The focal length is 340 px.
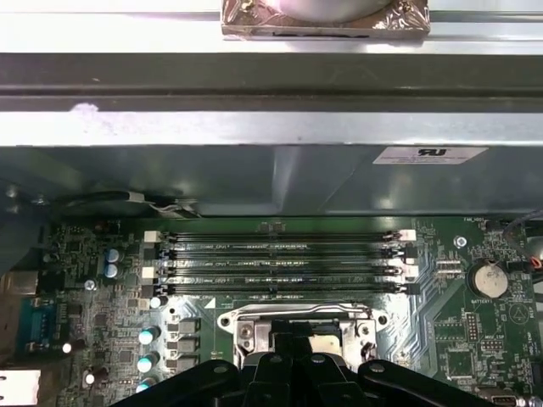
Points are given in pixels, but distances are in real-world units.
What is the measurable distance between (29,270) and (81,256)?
0.097ft

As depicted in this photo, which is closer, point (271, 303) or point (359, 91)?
point (359, 91)

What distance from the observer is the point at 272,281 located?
0.676 feet

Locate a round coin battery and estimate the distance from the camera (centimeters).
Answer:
(488, 276), 20.3 centimeters

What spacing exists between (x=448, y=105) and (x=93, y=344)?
0.721ft

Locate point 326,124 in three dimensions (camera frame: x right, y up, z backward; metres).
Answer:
(0.011, 0.016, -0.065)

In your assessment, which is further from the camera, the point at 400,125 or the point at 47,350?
the point at 47,350

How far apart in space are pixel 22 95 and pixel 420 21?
27.4 centimetres

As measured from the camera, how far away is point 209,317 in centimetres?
20.3

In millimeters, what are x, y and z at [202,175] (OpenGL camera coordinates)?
(-28, 13, -138)

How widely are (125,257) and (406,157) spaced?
0.176m

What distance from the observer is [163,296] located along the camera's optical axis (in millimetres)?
203

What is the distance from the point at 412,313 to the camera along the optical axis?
0.671 feet

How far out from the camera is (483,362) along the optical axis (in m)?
0.200

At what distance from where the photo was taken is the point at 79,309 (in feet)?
0.664

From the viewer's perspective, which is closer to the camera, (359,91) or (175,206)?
(359,91)

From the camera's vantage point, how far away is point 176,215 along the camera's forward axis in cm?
20.8

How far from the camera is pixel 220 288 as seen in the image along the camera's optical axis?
8.10 inches
